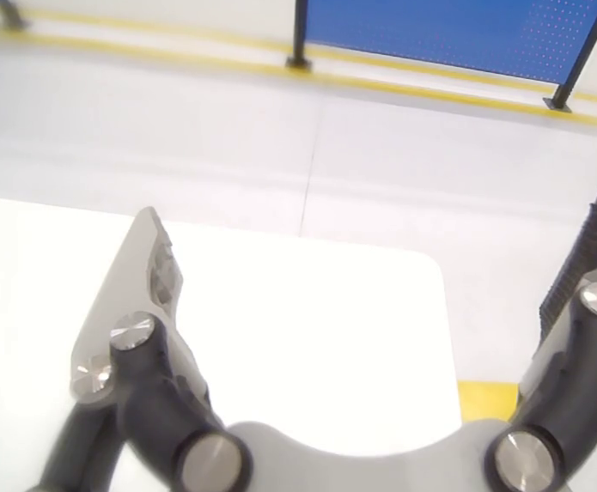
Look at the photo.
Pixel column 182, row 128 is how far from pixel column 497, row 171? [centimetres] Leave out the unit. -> 124
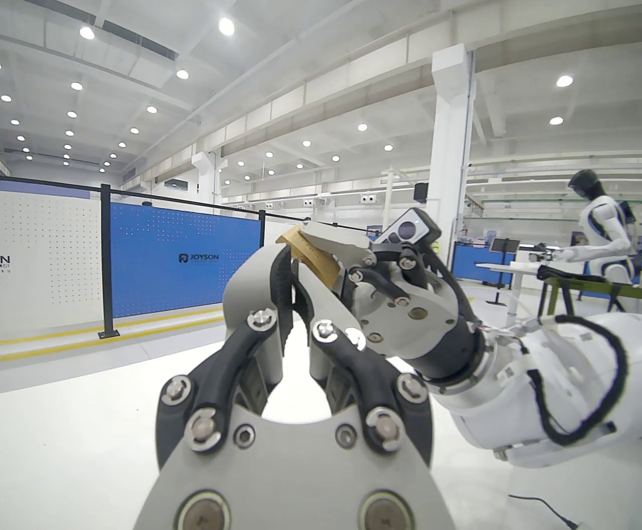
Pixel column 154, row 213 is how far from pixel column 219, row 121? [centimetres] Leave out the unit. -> 498
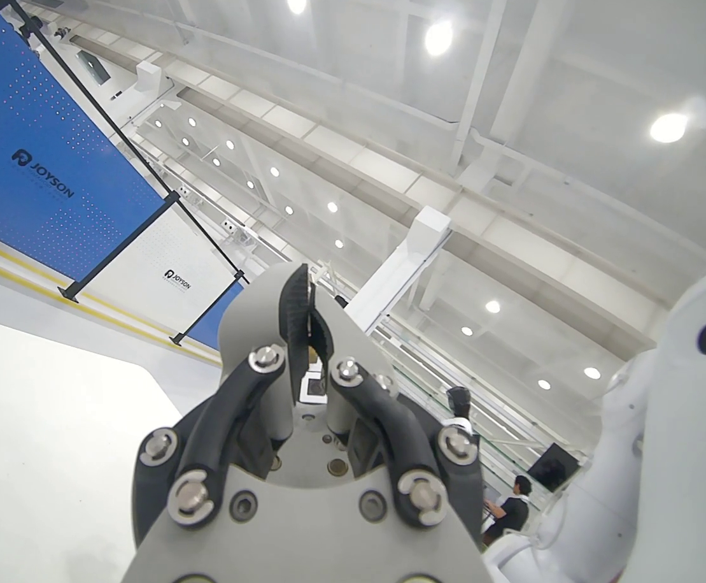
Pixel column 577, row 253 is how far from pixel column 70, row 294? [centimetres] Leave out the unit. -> 605
